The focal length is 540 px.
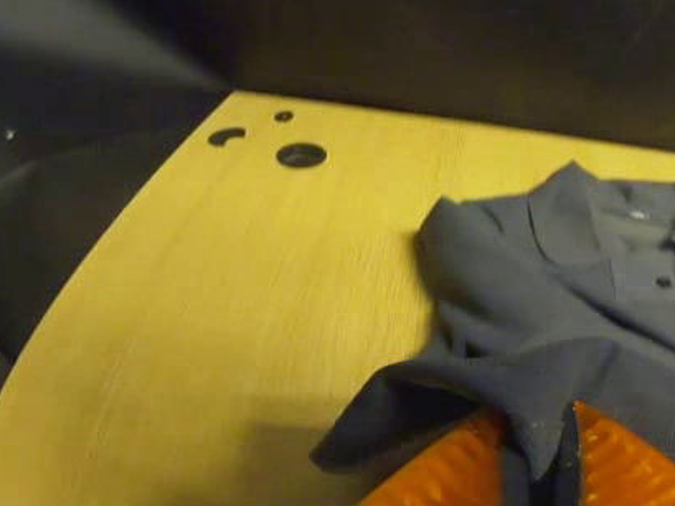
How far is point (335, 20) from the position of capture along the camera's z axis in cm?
55.0

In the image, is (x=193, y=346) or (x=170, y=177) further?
(x=170, y=177)

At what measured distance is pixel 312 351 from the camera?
1.256 ft

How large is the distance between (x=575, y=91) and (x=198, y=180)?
44.9cm

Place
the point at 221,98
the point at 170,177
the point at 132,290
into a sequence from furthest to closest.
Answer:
the point at 221,98 > the point at 170,177 > the point at 132,290

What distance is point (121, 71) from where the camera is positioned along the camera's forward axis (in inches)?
24.86

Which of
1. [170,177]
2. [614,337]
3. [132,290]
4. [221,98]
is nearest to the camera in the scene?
[614,337]

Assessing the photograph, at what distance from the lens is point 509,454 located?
0.12 metres

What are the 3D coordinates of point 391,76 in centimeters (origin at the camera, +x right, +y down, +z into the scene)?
(5.7, -24.0, 60.7)

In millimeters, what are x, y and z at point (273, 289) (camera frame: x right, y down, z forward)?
(-54, 34, 433)

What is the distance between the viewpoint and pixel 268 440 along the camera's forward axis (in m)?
0.33

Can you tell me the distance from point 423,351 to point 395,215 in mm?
183

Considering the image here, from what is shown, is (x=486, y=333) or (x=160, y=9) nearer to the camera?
(x=486, y=333)

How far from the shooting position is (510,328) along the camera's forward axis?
325mm

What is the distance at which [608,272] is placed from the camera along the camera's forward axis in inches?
16.43

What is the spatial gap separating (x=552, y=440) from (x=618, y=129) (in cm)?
60.2

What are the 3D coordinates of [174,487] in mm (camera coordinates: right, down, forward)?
(-119, 166, 298)

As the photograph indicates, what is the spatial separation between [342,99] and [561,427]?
0.61 meters

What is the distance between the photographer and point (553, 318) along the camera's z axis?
31.9 centimetres

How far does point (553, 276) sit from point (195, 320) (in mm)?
292

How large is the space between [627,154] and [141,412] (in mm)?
640

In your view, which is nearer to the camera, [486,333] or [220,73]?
[486,333]

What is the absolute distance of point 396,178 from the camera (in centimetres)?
56.0
